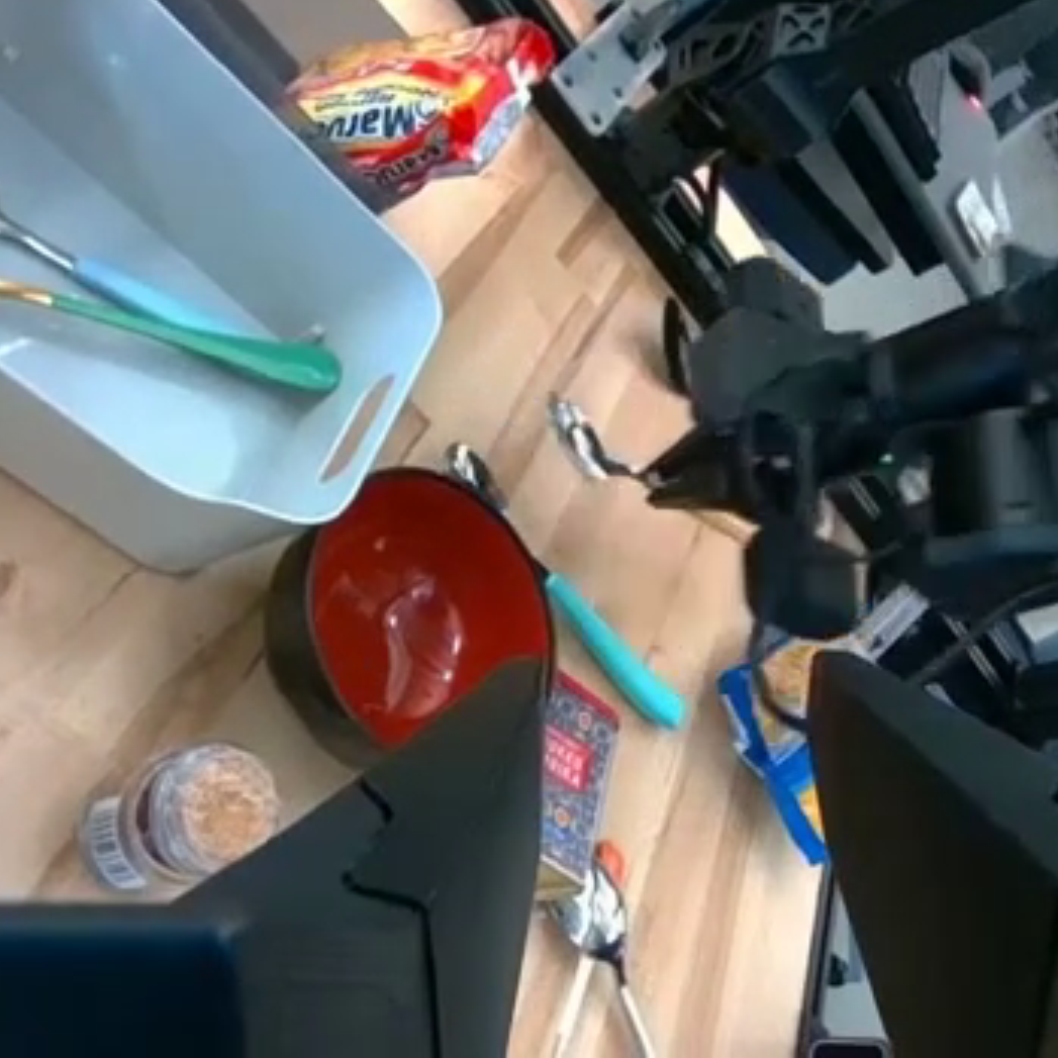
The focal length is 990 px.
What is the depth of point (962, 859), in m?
0.071
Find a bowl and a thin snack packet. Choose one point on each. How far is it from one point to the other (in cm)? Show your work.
Bowl: at (404, 601), depth ≈ 38.4 cm
Thin snack packet: at (416, 104), depth ≈ 38.5 cm
Gap in the image plane ≈ 19.5 cm
Depth gap = 38.5 - 38.4 = 0.1 cm
Total distance = √(gap in the image plane² + depth gap²) = √(19.5² + 0.1²) = 19.5 cm
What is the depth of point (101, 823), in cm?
29.2
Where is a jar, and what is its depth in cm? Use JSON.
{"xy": [189, 816], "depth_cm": 27.1}
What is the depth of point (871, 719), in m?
0.087
